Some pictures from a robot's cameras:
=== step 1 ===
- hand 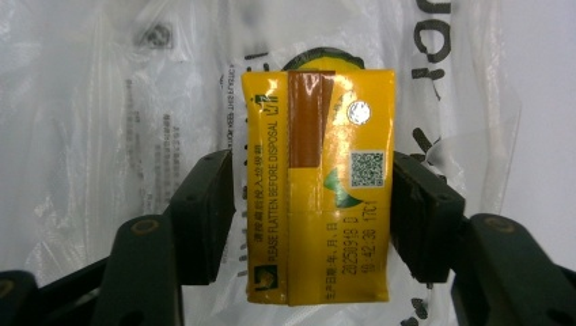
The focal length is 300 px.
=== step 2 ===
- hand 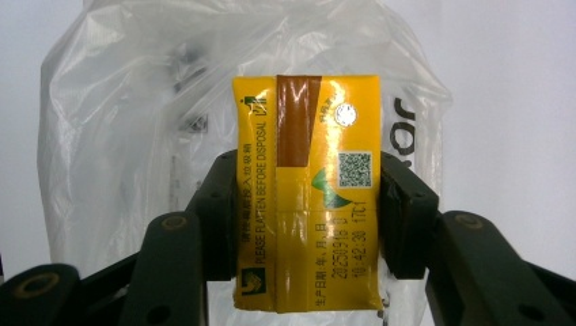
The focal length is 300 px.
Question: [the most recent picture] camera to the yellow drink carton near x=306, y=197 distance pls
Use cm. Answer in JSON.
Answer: {"value_cm": 7.3}

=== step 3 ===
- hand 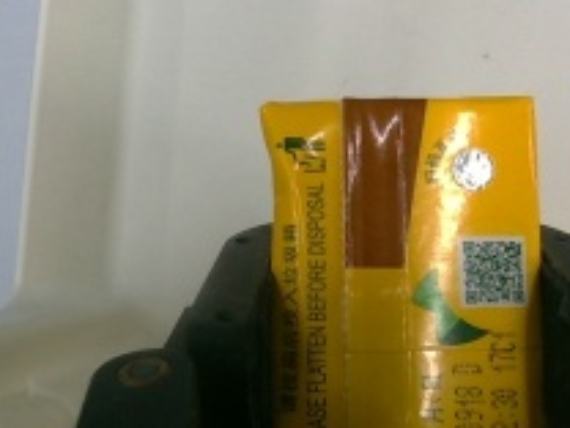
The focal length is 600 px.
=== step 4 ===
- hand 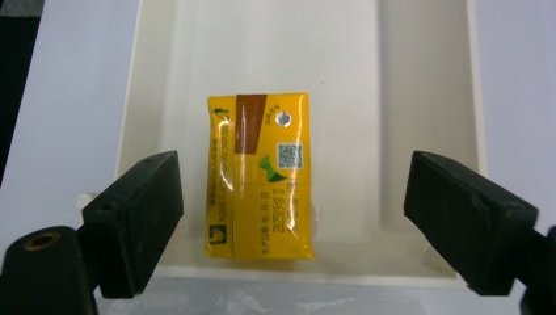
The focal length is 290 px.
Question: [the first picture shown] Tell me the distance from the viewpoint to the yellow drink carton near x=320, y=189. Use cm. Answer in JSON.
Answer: {"value_cm": 6.8}

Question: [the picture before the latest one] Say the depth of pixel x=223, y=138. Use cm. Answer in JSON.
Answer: {"value_cm": 21.0}

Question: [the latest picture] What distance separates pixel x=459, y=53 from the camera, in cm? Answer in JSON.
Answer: {"value_cm": 15.3}

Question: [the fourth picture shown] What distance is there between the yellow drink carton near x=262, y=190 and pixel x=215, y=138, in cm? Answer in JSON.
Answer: {"value_cm": 2.7}

